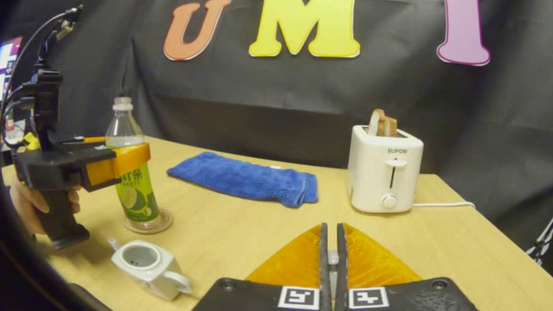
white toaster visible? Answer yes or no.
yes

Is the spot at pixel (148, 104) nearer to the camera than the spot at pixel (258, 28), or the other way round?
the spot at pixel (258, 28)

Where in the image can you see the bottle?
(138, 200)

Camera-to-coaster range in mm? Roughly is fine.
352 mm

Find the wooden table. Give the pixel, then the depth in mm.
(449, 247), 274 mm

